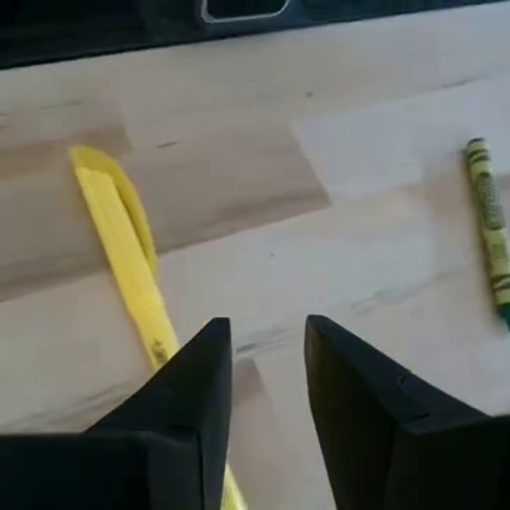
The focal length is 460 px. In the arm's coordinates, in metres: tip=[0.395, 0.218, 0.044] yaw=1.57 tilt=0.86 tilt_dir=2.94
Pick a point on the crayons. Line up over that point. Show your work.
Crayons: at (493, 228)
Spot straight below the gripper: (221, 377)
Offset right in the picture ≈ 0.113 m
Offset up in the picture ≈ 0.064 m
Picture right, in the arm's axes = (cos(yaw), sin(yaw)) = (cos(1.57), sin(1.57)) = (0.001, 1.000)
Picture up, in the arm's axes = (-sin(yaw), cos(yaw)) = (-1.000, 0.001)
Move = offset right · picture right + offset up · picture up = 0.113 · (0.001, 1.000) + 0.064 · (-1.000, 0.001) = (-0.064, 0.113) m
New position = tip + move = (0.395, 0.218) + (-0.064, 0.113) = (0.331, 0.331) m
Length of the move = √((-0.064)² + 0.113²) = 0.130 m
Lined up before the move (within 0.02 m)? 0.130 ≥ 0.02, so no
